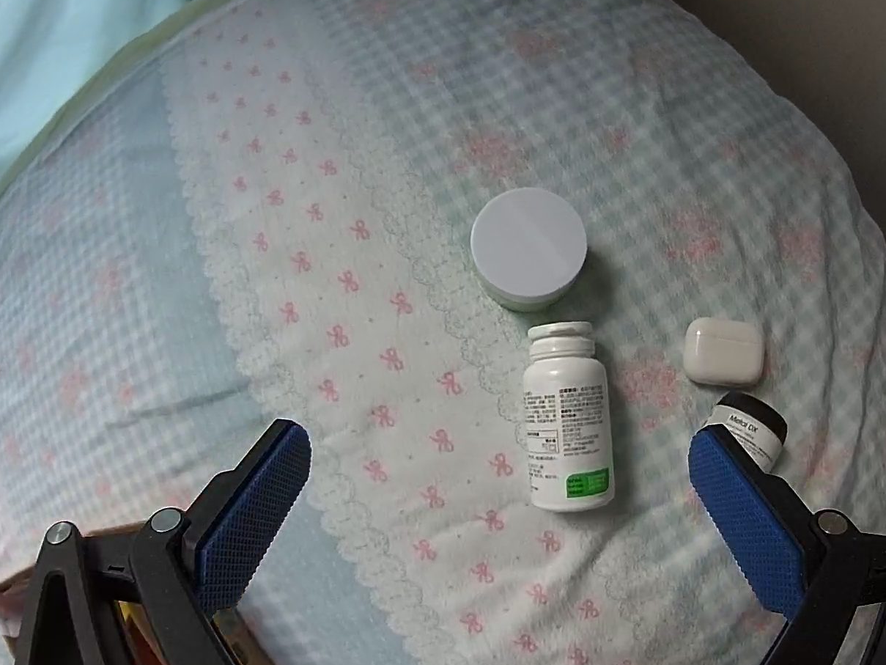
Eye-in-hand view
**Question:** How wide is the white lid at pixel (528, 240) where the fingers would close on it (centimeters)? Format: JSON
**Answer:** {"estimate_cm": 6.8}

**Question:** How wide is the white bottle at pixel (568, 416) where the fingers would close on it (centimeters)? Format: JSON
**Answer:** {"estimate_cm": 4.7}

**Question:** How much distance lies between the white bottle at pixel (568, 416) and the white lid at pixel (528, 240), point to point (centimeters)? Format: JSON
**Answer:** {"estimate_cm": 10.3}

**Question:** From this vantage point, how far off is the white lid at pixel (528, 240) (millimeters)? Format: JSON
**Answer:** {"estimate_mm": 262}

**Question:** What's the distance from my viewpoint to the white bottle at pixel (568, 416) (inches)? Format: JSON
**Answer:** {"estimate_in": 9.2}

